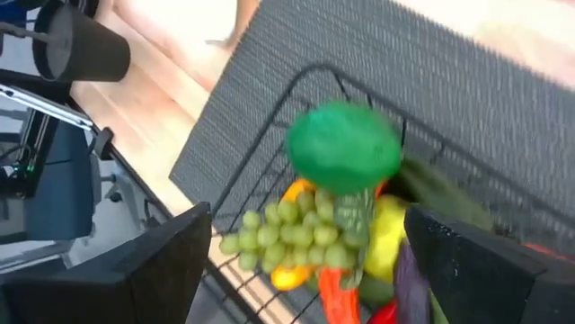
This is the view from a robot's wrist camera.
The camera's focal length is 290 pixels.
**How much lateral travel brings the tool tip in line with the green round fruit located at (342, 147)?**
right by 1.1 inches

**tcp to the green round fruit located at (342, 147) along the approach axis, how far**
~3.6 inches

